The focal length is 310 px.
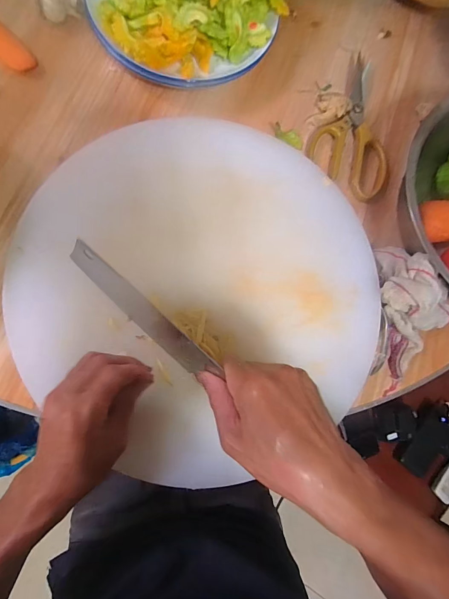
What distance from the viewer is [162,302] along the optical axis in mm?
340

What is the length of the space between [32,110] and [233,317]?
0.371 metres

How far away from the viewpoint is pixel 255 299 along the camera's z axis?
1.217 ft

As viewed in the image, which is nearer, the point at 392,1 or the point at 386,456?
the point at 392,1

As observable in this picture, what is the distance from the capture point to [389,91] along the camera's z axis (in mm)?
522

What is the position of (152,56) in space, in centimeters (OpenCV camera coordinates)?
(-9.5, -30.4, 41.4)

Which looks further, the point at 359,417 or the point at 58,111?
the point at 359,417

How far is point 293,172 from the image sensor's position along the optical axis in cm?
39.7

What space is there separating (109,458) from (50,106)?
1.432 feet

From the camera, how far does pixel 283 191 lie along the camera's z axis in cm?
39.0

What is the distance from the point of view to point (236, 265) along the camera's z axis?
0.374 meters

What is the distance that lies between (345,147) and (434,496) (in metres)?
0.749

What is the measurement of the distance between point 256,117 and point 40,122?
28.8cm

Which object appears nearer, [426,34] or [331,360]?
[331,360]

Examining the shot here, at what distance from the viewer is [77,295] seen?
0.317 m

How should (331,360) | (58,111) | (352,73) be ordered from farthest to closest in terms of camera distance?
(352,73), (58,111), (331,360)

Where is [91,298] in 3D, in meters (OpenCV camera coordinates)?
(-0.143, 0.001, 0.320)

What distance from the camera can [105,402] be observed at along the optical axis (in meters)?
0.242

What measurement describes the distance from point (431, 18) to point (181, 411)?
0.684 meters

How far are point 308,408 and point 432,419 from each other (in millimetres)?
678

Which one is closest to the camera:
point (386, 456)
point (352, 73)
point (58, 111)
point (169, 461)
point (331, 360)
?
point (169, 461)

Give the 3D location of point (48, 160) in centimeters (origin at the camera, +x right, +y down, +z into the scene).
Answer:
(-22.3, -17.2, 38.7)

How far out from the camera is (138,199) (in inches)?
14.20
